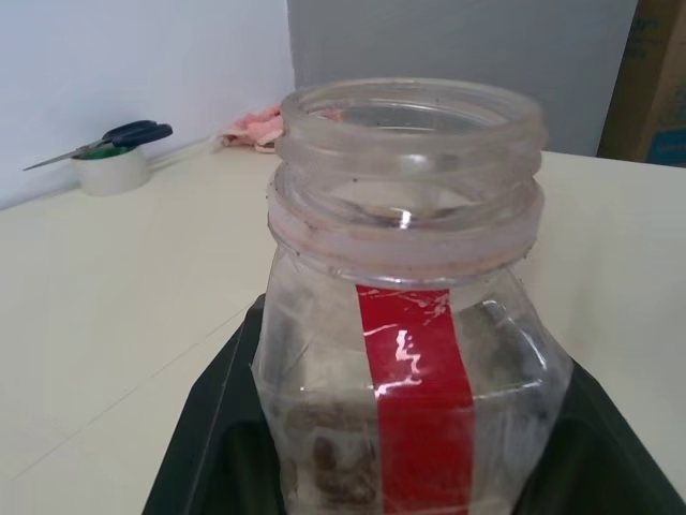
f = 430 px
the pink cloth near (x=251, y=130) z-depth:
66.0 cm
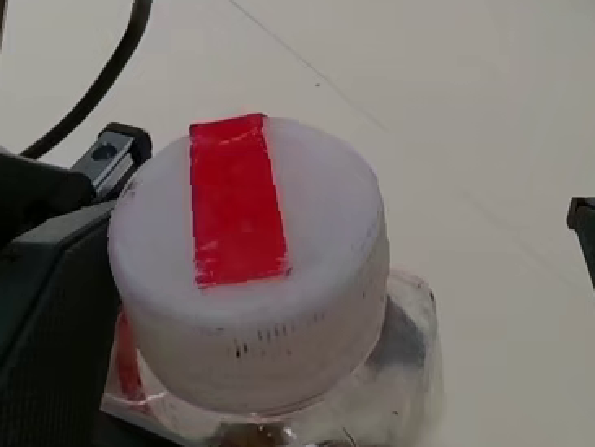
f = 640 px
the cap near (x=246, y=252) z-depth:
8.2 cm
